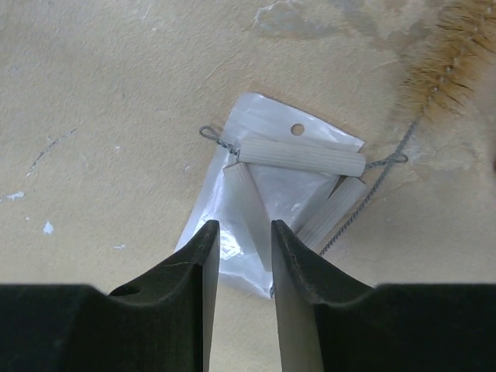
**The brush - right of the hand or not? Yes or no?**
yes

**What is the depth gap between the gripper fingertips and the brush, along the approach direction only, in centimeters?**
Something like 5.4 centimetres.

